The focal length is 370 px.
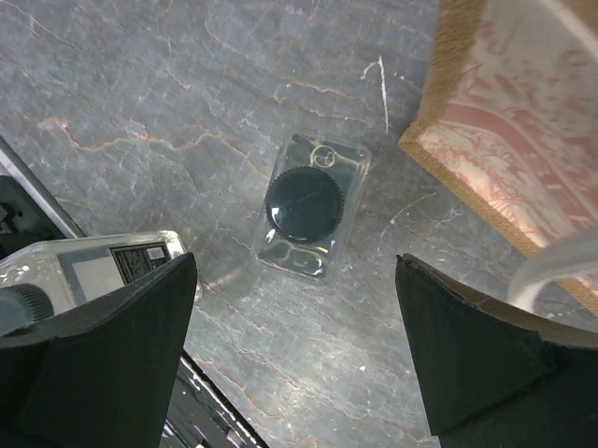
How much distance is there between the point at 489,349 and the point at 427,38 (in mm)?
318

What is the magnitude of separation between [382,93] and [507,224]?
0.16 meters

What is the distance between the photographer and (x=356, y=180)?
0.590 feet

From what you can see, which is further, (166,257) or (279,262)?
(166,257)

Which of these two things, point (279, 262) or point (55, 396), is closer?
point (55, 396)

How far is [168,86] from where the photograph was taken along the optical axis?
36.2 cm

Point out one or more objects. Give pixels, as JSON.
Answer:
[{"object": "cream rope handle", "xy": [551, 266]}]

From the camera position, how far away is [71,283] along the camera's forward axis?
0.705 ft

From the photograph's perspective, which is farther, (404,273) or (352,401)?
(352,401)

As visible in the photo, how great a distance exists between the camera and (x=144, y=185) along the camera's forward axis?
37.0cm

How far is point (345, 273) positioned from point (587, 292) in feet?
0.66

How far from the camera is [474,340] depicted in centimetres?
8.4

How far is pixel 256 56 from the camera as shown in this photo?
1.134 feet

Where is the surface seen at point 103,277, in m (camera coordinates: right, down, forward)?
(-0.129, 0.035, 0.239)

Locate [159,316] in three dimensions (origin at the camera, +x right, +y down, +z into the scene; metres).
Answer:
(-0.042, 0.028, 0.110)

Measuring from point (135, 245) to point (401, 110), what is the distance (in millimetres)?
253

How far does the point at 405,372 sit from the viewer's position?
1.088 ft

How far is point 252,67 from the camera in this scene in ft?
1.14
